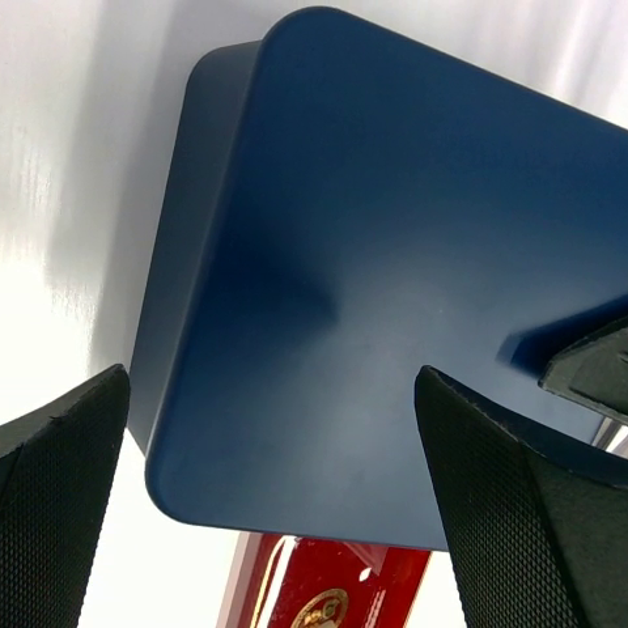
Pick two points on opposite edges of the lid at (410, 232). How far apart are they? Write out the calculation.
Real size ≈ 17.0 cm
Endpoints: (285, 533), (479, 70)
Size in pixels = √((479 − 285)² + (533 − 70)²) = 502 px
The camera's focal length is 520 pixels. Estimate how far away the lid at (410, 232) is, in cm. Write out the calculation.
Distance from the camera = focal length × real size ÷ size in pixels = 520 × 17.0 ÷ 502 = 17.6 cm
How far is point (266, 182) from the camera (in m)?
0.146
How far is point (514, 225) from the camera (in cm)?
17.5
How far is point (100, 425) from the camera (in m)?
0.125
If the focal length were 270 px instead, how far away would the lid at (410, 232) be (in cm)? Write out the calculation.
Distance from the camera = focal length × real size ÷ size in pixels = 270 × 17.0 ÷ 502 = 9.1 cm
